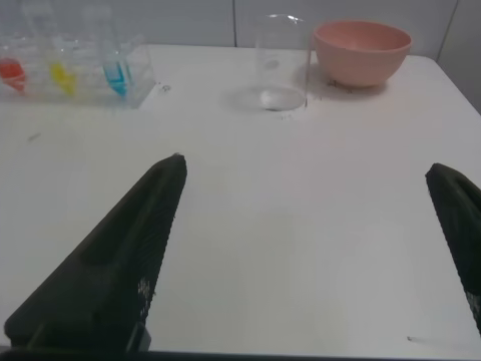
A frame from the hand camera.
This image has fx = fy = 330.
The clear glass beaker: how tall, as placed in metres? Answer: 0.097m
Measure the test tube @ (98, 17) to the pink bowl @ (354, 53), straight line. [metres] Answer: 0.324m
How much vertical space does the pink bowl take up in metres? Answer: 0.074m
